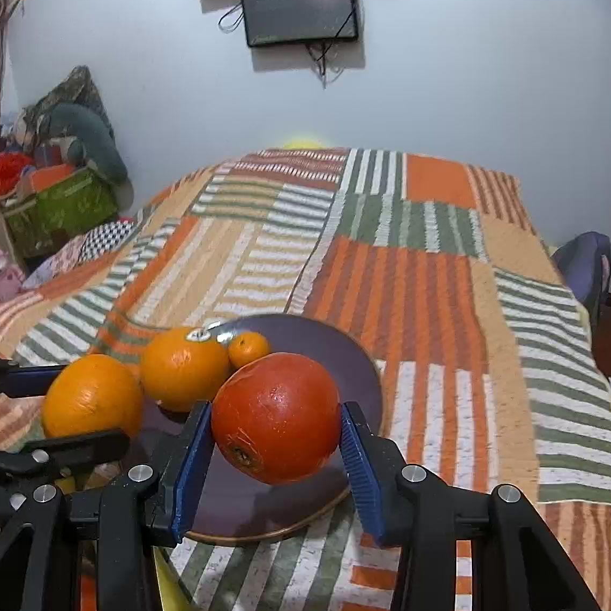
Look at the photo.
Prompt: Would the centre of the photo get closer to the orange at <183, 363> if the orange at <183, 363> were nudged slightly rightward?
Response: yes

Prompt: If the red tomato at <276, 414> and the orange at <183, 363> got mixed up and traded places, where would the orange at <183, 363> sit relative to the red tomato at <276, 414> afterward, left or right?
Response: right

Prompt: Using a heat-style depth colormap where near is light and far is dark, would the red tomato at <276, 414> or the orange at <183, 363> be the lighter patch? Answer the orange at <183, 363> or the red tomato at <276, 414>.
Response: the red tomato

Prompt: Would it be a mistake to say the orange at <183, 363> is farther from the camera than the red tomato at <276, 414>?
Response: no

